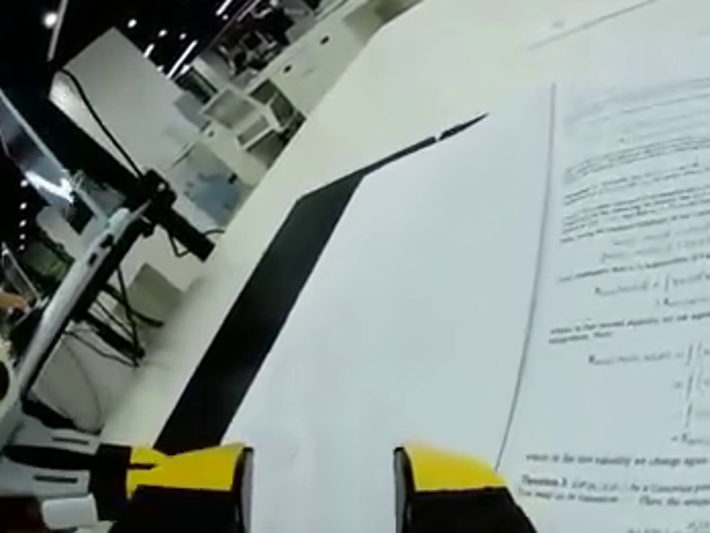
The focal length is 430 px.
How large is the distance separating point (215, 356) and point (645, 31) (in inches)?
16.58

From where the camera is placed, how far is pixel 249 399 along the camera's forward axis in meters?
0.258

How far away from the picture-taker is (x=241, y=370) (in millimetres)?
293

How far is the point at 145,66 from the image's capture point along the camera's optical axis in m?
3.996

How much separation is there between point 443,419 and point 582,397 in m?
0.053

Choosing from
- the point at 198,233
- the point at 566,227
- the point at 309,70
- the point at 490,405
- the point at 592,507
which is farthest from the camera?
the point at 309,70

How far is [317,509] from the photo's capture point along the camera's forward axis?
0.159 m

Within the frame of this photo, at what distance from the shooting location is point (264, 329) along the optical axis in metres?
0.312

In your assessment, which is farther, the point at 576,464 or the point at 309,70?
the point at 309,70

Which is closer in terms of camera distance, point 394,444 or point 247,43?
point 394,444

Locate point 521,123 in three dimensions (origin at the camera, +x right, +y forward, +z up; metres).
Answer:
(0.105, 0.246, 0.088)

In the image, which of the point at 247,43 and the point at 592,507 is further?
the point at 247,43

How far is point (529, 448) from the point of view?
0.119 metres

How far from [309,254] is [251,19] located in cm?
515.3

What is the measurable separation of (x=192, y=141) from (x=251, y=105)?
3.469 feet

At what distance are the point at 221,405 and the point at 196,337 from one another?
0.449ft

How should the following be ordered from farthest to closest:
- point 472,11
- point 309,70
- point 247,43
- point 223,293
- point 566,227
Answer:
1. point 247,43
2. point 309,70
3. point 472,11
4. point 223,293
5. point 566,227

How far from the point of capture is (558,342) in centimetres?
13.8

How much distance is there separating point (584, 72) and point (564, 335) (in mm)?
192

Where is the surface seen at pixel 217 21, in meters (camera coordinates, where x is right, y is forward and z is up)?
(-1.659, 4.582, 3.084)

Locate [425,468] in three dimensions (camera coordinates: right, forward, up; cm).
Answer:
(1.8, 9.6, -4.9)

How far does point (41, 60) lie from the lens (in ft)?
10.525

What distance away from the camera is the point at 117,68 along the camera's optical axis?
12.502ft
